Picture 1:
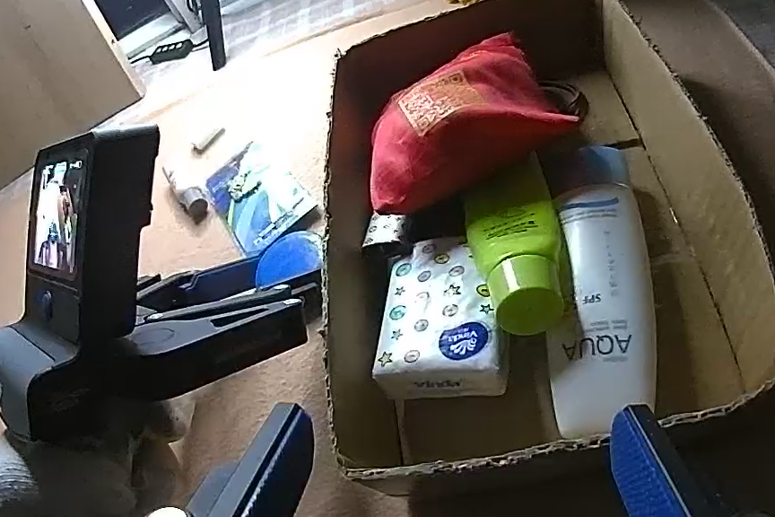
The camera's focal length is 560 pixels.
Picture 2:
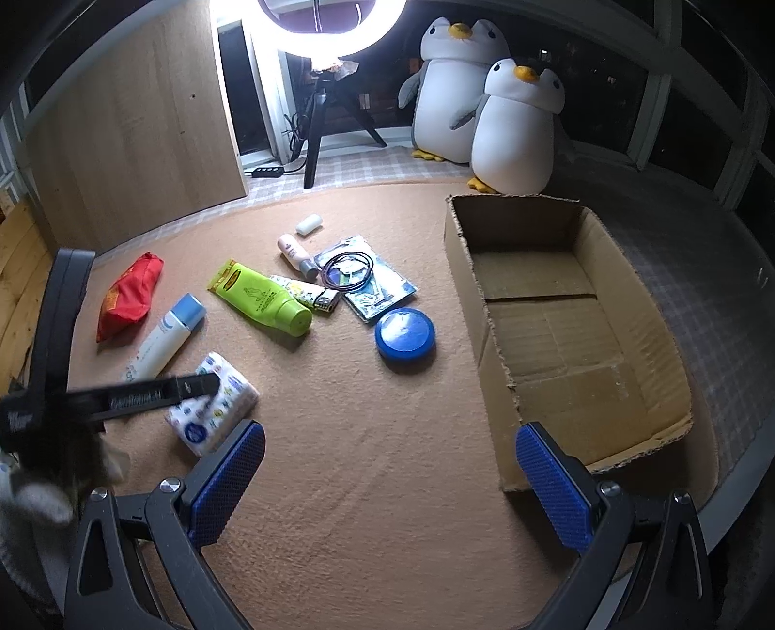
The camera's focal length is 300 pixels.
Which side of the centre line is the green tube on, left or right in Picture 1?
right
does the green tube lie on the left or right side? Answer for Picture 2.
left
